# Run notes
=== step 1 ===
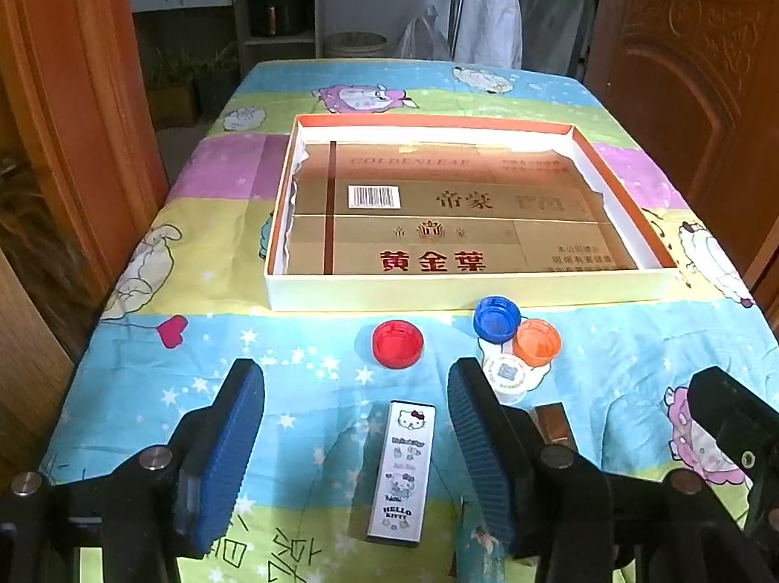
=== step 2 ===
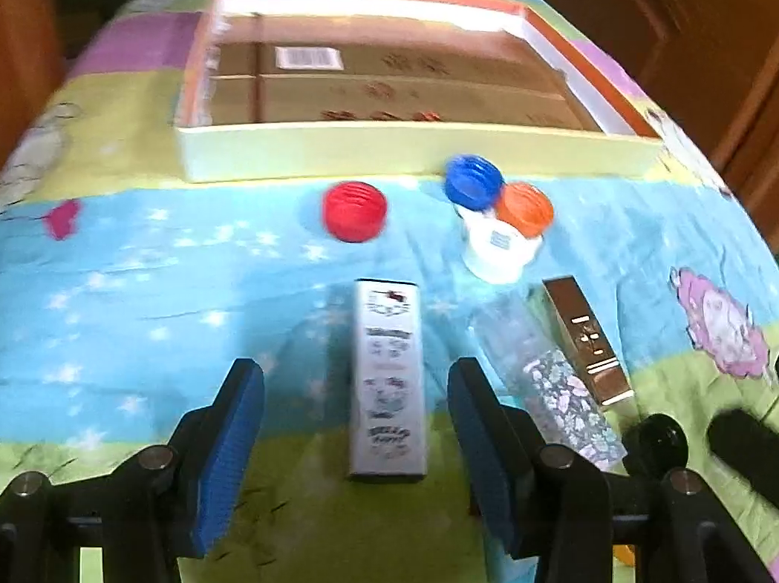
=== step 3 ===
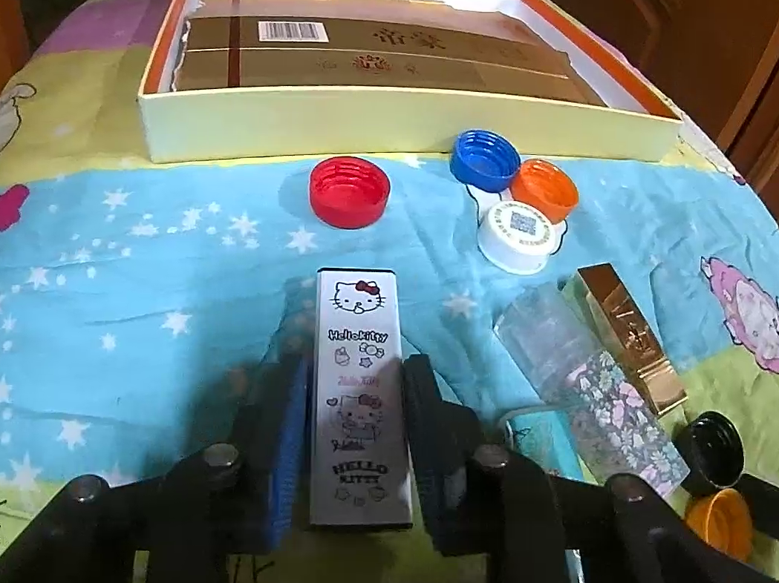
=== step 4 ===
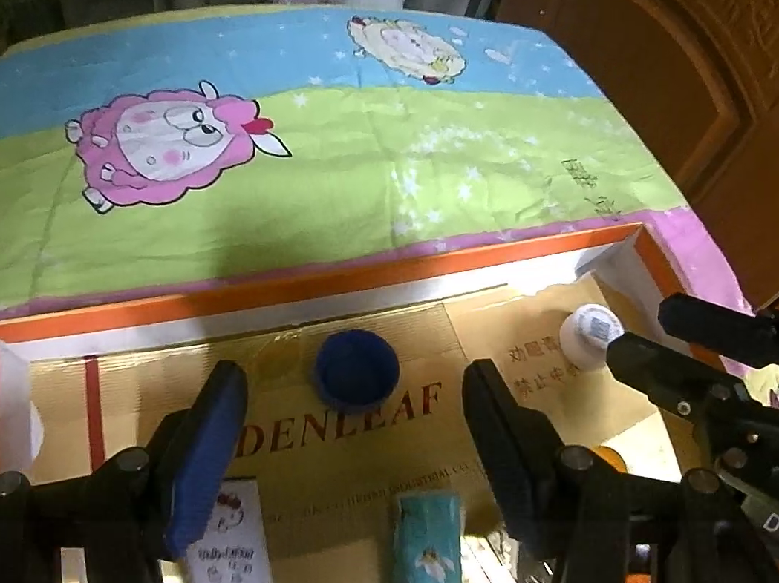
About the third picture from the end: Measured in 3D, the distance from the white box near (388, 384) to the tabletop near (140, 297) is 10.4 cm.
